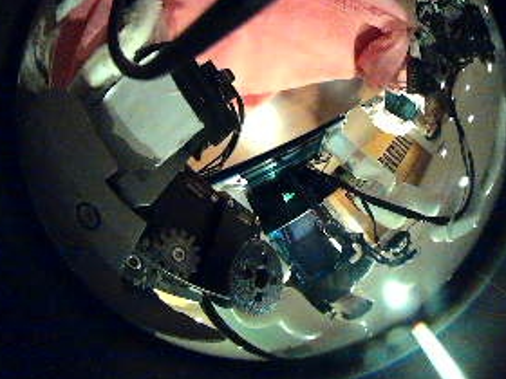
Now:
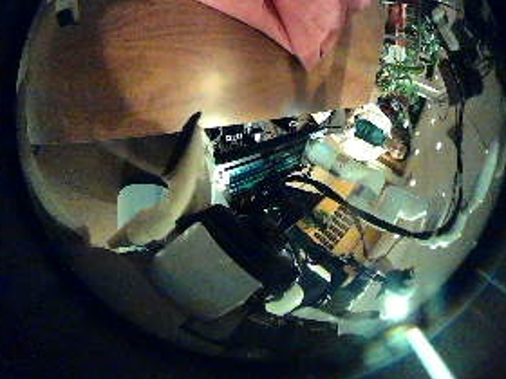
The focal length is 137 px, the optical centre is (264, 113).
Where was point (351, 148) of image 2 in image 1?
[380, 122]
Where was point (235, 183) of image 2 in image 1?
[254, 181]
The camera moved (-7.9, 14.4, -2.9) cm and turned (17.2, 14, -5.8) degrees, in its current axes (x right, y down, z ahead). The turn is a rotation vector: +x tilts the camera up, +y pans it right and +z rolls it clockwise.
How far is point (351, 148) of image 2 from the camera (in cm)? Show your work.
In image 1: (380, 122)
Lens distortion: too large to triangulate
Estimated depth: about 110.9 cm
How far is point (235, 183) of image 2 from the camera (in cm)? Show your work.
In image 1: (254, 181)
Lens distortion: too large to triangulate
Estimated depth: about 35.7 cm
